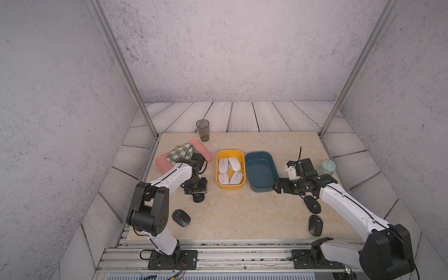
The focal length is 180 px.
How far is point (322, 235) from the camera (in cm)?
80.7
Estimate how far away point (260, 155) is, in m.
1.04
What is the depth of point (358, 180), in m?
0.94
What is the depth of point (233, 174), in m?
1.01
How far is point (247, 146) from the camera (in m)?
1.18
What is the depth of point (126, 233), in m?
0.83
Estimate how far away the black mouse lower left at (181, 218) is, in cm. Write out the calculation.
Edge pixels: (174, 211), (188, 224)
Real size ≈ 9.1 cm
Size in pixels = √((188 - 174)² + (224 - 211)²) = 19 px
Depth = focal length · real size / size in pixels = 180 · 9.1 / 19 = 86.2 cm
